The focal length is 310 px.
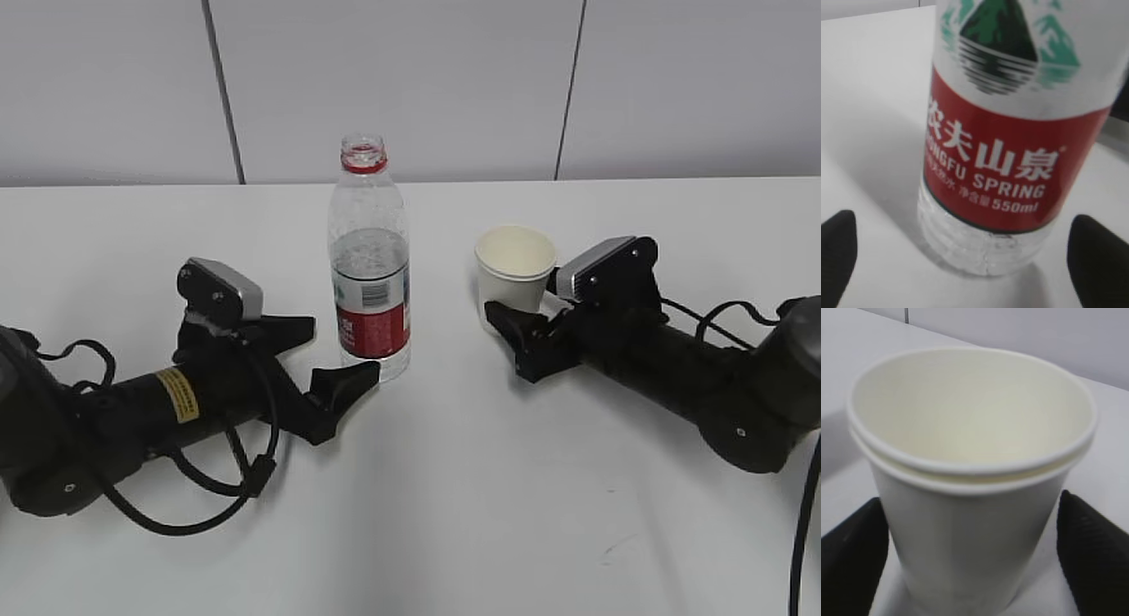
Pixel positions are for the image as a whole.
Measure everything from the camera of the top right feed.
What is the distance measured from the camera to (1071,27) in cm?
6.9

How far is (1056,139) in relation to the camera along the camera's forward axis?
8.9cm

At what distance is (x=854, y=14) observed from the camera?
393mm

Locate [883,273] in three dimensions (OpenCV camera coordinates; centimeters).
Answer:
(-3.8, 4.9, 12.9)

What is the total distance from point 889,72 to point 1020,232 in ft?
0.685

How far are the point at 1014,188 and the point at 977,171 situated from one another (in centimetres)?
1.3

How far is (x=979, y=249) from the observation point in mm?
124

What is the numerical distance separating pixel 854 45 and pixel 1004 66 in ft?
0.912

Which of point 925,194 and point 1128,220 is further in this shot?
point 1128,220

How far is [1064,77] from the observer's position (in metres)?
0.076

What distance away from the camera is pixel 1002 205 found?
0.346ft

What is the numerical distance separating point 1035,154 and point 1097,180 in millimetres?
124

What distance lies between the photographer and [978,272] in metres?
0.135

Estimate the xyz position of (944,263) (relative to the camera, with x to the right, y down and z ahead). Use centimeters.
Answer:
(-1.3, 4.7, 13.8)

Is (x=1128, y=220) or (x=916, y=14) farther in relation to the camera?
(x=916, y=14)

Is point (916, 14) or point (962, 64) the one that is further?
point (916, 14)

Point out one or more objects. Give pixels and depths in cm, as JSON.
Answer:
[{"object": "bottle label", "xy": [1012, 161], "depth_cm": 9.3}]

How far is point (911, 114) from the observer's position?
8.95 inches
